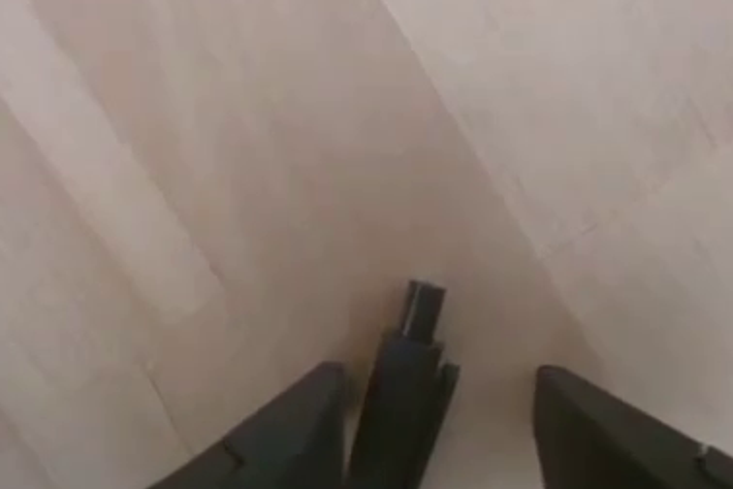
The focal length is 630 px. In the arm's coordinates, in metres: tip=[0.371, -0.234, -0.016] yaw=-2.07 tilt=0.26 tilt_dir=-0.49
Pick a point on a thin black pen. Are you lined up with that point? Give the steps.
Thin black pen: at (410, 377)
Going straight down, the gripper lands at: (438, 411)
Offset right in the picture ≈ -0.006 m
Offset up in the picture ≈ 0.008 m
Picture right, in the arm's axes = (cos(yaw), sin(yaw)) = (cos(-2.07), sin(-2.07)) = (-0.479, -0.878)
Picture up, in the arm's axes = (-sin(yaw), cos(yaw)) = (0.878, -0.479)
Move = offset right · picture right + offset up · picture up = -0.006 · (-0.479, -0.878) + 0.008 · (0.878, -0.479) = (0.010, 0.001) m
New position = tip + move = (0.371, -0.234) + (0.010, 0.001) = (0.381, -0.233) m
Length of the move = √(0.010² + 0.001²) = 0.010 m
Lined up (within 0.02 m)? 0.010 < 0.02, so yes
